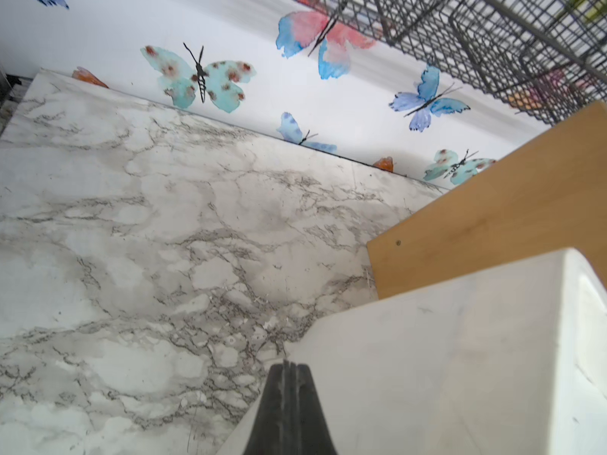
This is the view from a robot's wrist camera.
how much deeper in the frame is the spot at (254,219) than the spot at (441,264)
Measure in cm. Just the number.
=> 6.2
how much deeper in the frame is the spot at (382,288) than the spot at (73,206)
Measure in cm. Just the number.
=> 13.1
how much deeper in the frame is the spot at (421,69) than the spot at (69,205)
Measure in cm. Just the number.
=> 11.3
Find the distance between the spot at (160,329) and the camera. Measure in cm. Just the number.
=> 27.6
